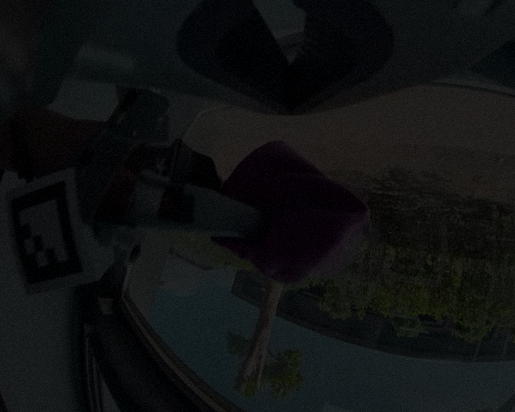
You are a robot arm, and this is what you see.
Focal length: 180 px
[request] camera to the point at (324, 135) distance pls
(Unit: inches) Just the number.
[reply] 21.7
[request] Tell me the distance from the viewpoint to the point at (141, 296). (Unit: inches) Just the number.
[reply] 18.3
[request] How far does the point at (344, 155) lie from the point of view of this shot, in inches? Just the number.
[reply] 28.5
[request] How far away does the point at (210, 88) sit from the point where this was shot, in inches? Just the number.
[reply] 2.8
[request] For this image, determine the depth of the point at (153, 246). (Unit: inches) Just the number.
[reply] 19.5
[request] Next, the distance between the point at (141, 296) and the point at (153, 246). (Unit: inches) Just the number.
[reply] 6.3
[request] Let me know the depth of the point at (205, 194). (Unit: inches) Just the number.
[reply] 4.9
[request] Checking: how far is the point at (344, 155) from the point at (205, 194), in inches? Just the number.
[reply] 30.5
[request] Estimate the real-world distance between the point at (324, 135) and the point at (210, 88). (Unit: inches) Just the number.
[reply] 22.5
